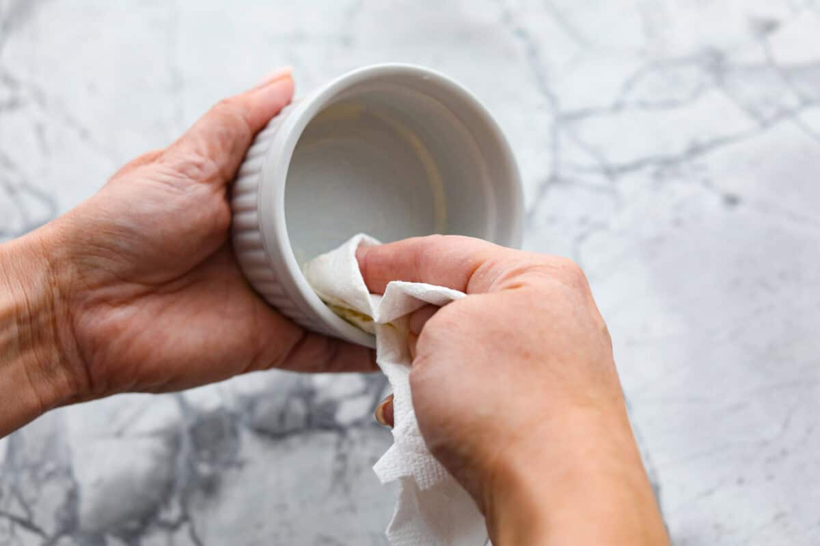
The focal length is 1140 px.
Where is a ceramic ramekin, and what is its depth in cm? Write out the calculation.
Pixel: (370, 179)
Edge pixels: (234, 241), (495, 123)
Size in pixels = √((495 − 234)² + (241 − 123)²) = 286 px
Actual size ≈ 9.5 cm
Distance = focal length × actual size ÷ size in pixels = 1140 × 9.5 ÷ 286 = 37.9 cm
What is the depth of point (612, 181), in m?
0.430
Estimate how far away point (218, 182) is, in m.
0.363
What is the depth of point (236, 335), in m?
0.373
